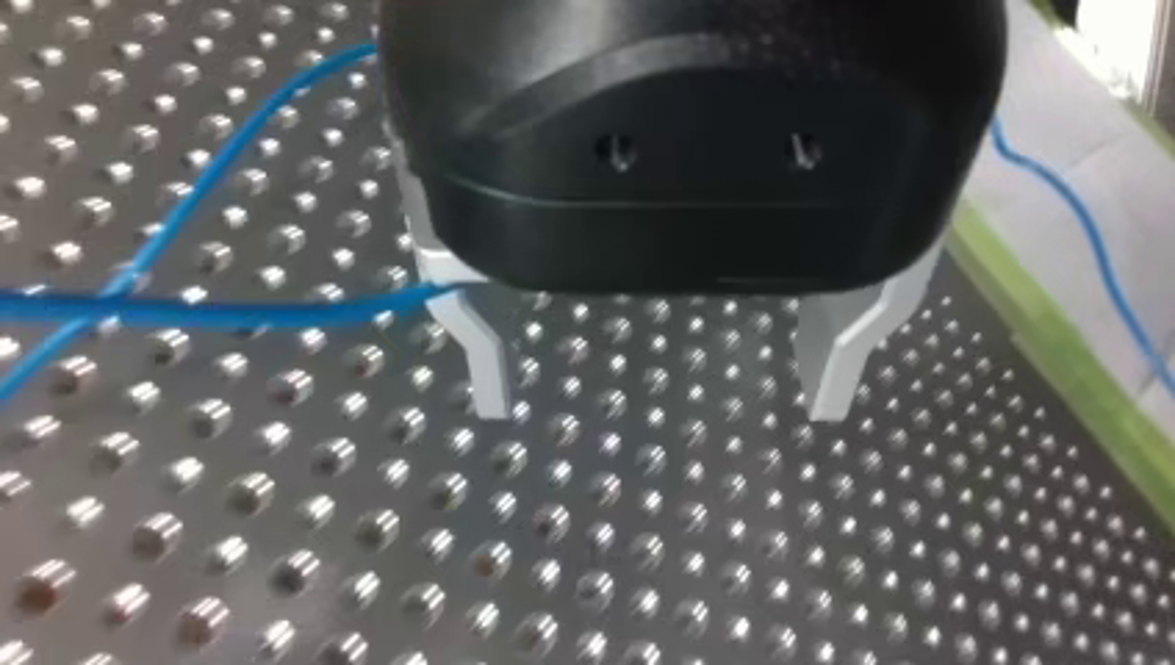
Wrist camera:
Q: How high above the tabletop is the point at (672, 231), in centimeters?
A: 13.1 cm
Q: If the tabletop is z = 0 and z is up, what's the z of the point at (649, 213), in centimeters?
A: 13.2 cm
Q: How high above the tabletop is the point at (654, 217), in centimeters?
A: 13.2 cm
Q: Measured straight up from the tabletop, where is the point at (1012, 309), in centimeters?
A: 0.0 cm
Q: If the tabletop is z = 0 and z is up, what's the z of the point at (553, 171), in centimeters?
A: 13.3 cm
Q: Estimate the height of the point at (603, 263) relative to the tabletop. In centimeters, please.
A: 12.3 cm
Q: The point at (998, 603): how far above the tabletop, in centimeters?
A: 0.0 cm
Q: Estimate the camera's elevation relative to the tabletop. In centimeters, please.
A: 18.3 cm
